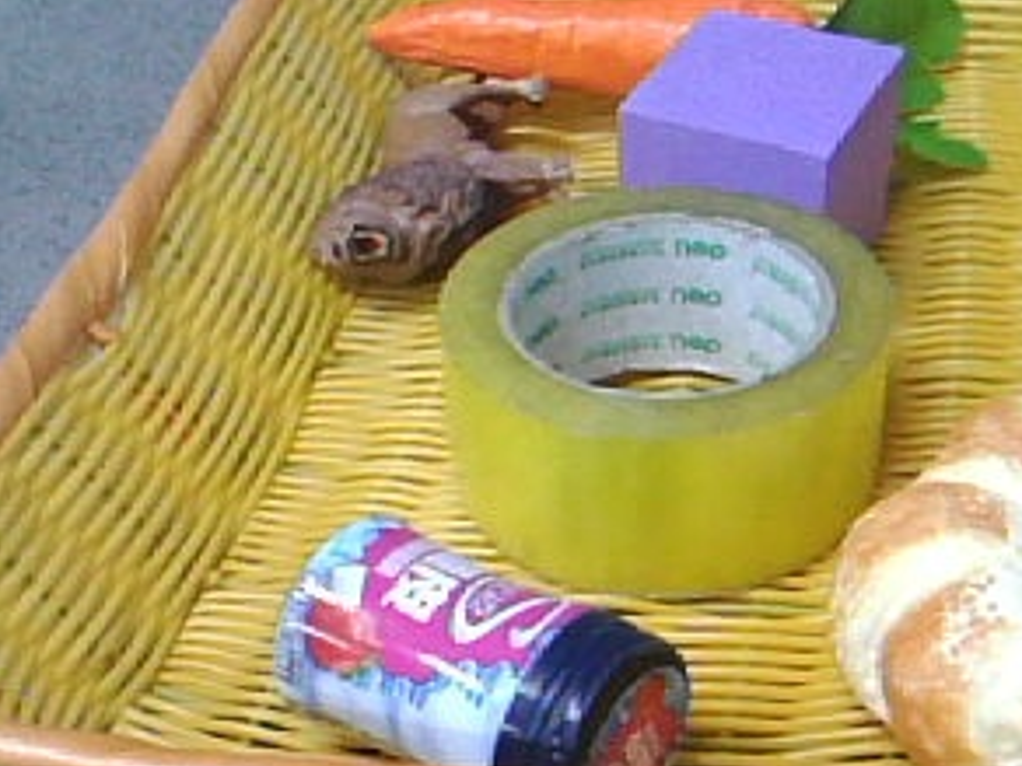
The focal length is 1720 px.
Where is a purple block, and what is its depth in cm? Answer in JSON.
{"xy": [761, 113], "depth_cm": 45.4}
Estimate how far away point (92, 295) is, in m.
0.443
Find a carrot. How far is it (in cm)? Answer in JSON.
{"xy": [558, 29], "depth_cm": 53.6}
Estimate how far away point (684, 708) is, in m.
0.359
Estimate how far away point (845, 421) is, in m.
0.399
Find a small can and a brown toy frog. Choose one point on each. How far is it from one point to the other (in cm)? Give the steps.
Small can: at (477, 659), depth ≈ 34.3 cm
Brown toy frog: at (414, 194), depth ≈ 49.8 cm
Offset in the image plane ≈ 12.9 cm
Depth offset = 49.8 - 34.3 = 15.5 cm
Distance = sqrt(offset in the image plane^2 + depth offset^2) = sqrt(12.9^2 + 15.5^2) = 20.2 cm
